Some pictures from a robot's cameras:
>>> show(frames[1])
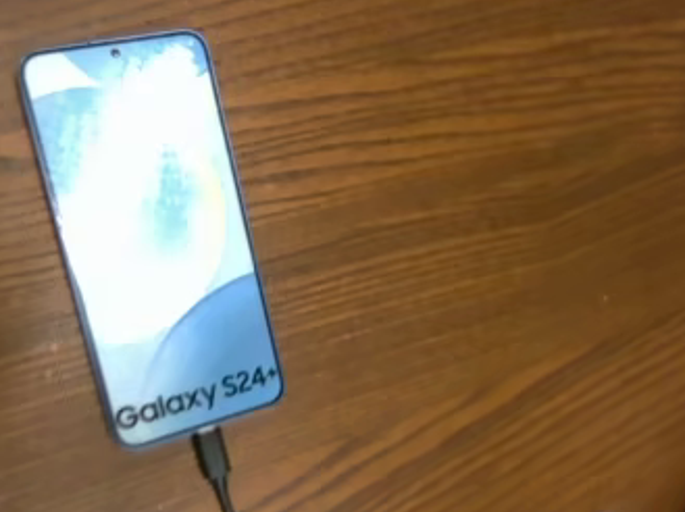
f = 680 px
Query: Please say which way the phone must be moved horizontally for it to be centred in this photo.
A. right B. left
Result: A. right
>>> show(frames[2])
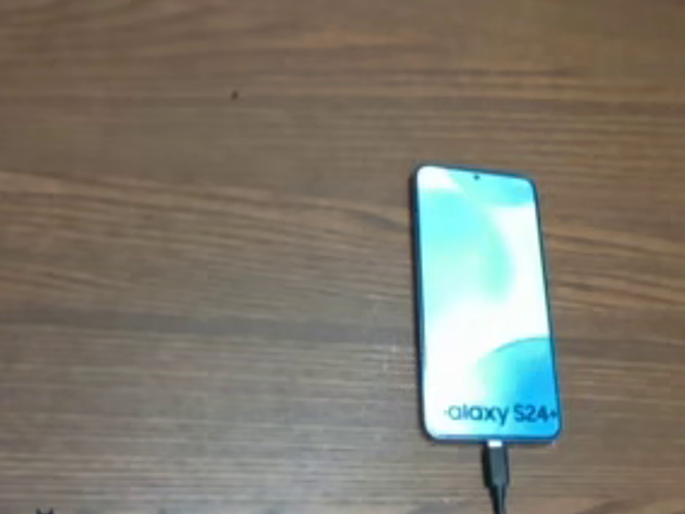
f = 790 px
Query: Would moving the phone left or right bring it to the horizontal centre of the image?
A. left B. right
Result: A. left
